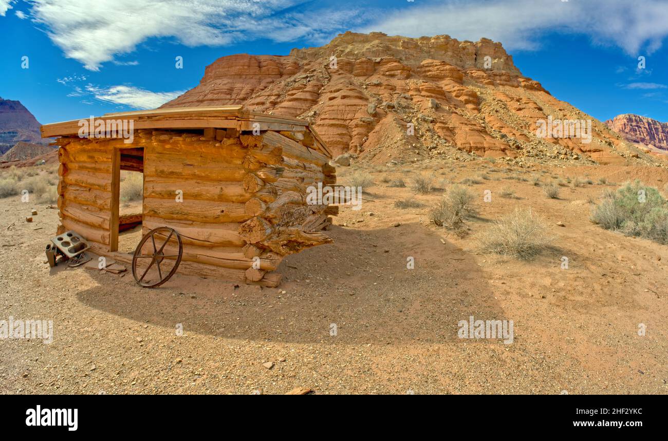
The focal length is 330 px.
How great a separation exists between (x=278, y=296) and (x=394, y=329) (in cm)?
165

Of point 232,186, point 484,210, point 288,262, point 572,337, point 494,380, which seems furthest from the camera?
point 484,210

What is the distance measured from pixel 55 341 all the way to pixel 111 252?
2714 mm

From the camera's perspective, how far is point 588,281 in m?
4.97

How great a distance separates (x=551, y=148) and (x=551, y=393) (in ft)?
109

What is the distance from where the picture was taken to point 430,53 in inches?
1907

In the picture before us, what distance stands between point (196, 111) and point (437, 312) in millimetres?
4207

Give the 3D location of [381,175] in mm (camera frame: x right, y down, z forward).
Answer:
(2757, -2666, 19062)

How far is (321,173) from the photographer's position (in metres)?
7.98

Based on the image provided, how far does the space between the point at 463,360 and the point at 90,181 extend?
715 centimetres

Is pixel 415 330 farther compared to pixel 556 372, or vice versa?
pixel 415 330

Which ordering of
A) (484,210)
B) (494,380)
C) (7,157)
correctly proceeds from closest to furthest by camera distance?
(494,380) < (484,210) < (7,157)

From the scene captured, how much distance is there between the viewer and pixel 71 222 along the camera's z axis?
6945 millimetres

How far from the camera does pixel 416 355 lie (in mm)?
3328

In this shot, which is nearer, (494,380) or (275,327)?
(494,380)

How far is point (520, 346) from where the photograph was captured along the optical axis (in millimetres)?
3590

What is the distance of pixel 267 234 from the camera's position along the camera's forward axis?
464cm

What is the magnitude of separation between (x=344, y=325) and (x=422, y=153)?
25.3 m

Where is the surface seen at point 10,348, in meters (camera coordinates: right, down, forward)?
(-3.32, 1.31, 3.33)

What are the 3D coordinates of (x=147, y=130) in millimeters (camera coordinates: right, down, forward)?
(-3023, -1460, 5262)

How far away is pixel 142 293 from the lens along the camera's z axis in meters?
4.57

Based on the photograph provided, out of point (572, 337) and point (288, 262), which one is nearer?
point (572, 337)

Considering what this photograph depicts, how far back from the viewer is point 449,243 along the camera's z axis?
6.62 metres
